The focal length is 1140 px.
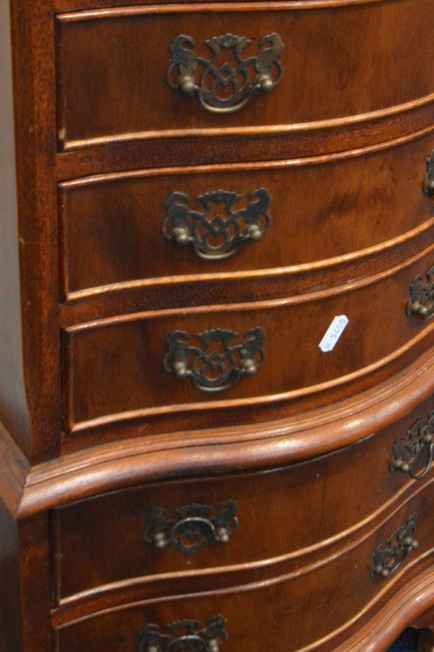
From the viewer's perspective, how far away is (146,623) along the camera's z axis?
3.69 ft

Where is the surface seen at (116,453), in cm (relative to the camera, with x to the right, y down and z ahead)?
(-9, 11, 98)

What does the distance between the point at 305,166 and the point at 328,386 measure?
0.78 ft

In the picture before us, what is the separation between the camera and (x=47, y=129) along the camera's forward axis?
799 mm

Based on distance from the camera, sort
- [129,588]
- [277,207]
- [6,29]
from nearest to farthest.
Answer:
[6,29] < [277,207] < [129,588]

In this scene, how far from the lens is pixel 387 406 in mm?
1086

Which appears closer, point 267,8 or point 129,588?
point 267,8

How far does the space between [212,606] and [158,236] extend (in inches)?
16.8

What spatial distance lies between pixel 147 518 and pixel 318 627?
0.28 metres

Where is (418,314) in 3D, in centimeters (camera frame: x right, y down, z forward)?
(19, -1, 110)

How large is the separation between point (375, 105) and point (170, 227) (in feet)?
0.64

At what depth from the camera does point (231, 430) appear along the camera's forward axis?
1.02 metres

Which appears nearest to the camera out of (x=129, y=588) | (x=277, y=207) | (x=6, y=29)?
(x=6, y=29)

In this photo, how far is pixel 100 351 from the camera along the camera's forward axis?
928mm

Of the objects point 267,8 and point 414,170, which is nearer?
point 267,8

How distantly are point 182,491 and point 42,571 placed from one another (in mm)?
140

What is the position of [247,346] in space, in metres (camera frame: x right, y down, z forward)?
(0.03, 0.02, 0.98)

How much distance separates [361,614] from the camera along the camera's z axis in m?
1.28

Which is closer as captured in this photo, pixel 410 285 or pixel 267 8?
pixel 267 8

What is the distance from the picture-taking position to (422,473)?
4.10 feet

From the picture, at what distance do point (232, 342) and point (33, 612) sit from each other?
31 cm

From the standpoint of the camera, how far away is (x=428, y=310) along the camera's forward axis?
1109 mm

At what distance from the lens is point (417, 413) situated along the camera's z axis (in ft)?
3.91
